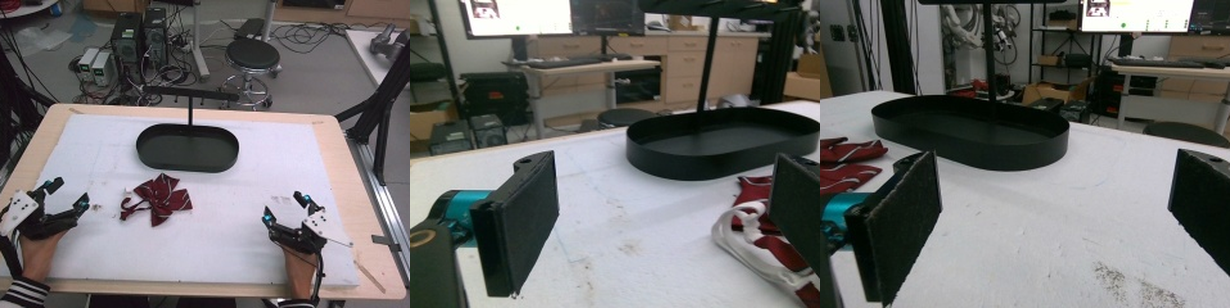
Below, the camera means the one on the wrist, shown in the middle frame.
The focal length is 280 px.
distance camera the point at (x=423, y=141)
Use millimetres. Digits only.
2137
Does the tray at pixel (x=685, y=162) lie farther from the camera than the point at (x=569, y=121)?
Nope.
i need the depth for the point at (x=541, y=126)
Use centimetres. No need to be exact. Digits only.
184
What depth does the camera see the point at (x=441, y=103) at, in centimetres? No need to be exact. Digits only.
230
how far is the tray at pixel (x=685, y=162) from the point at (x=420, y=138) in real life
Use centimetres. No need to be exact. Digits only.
238
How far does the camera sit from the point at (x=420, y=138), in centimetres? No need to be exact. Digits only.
214
